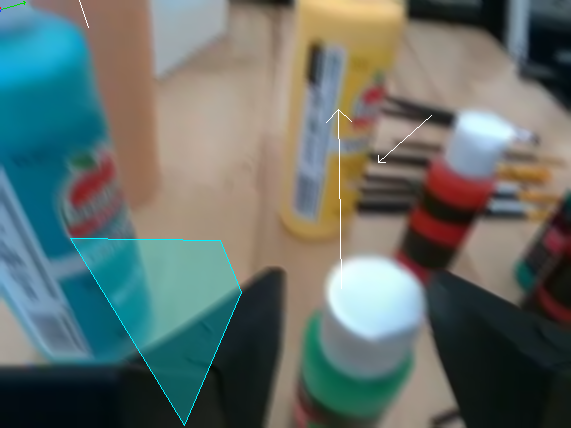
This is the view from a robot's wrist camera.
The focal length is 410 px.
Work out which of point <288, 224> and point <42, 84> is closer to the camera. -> point <42, 84>
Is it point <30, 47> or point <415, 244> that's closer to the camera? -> point <30, 47>
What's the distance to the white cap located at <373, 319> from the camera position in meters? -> 0.100
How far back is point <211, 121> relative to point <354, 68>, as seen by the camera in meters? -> 0.171
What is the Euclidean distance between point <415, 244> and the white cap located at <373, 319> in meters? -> 0.130
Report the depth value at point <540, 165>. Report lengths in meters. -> 0.345
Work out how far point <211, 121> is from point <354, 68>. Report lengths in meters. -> 0.194
